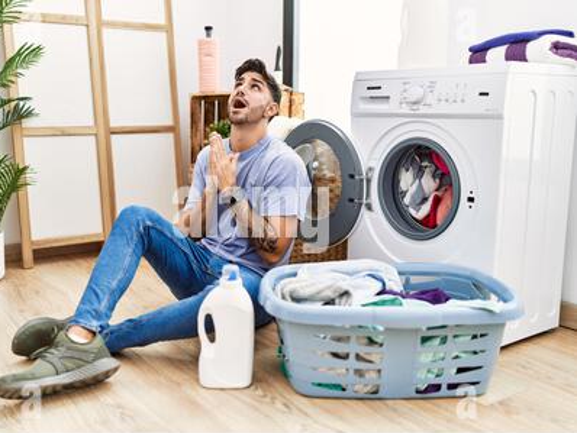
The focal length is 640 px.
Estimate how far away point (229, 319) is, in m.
1.648
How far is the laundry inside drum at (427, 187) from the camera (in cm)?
207.4
